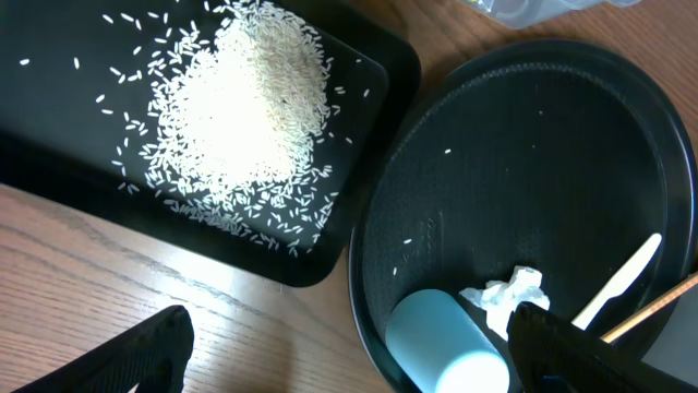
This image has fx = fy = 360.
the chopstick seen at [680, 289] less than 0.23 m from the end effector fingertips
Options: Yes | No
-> No
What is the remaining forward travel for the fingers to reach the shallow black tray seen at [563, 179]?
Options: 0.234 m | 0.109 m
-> 0.234 m
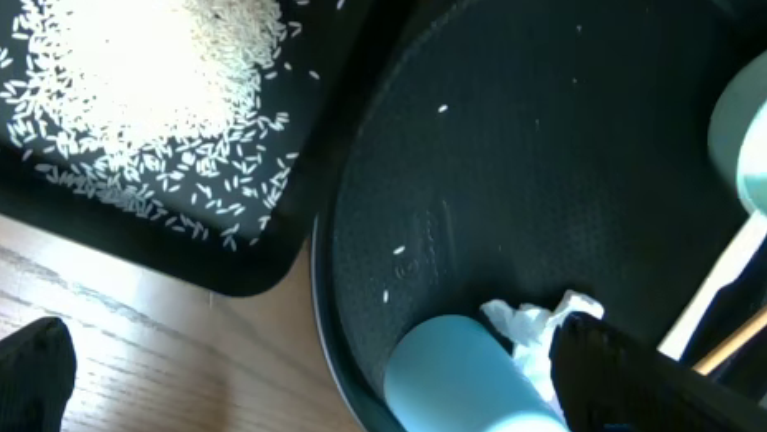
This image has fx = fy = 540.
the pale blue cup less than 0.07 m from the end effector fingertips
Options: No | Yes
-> No
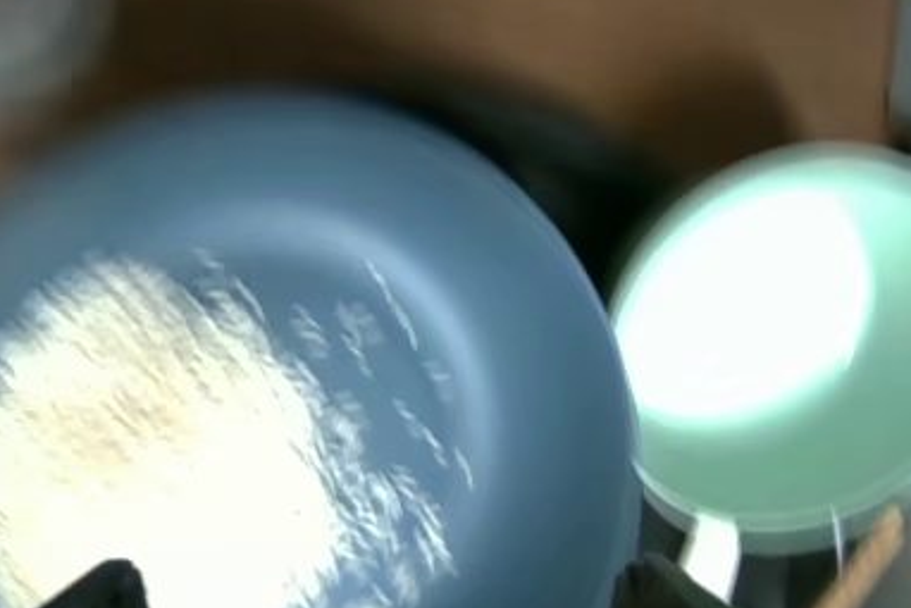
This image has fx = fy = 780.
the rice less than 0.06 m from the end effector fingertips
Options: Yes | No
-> No
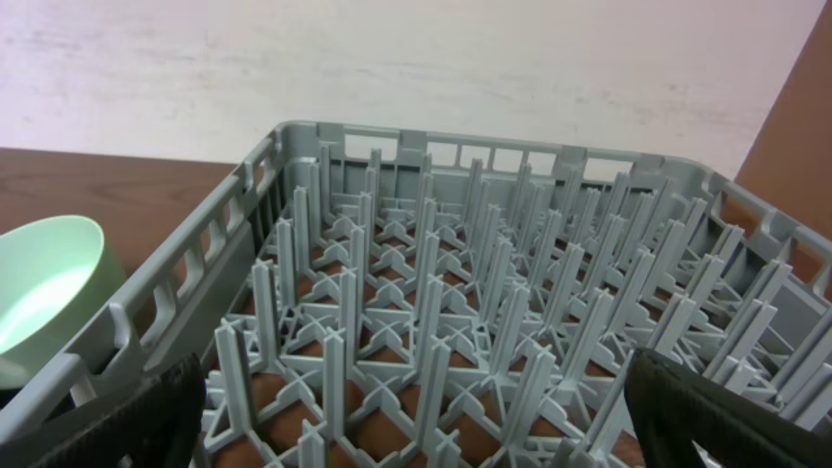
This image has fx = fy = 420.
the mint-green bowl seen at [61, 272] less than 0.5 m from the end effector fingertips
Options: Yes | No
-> Yes
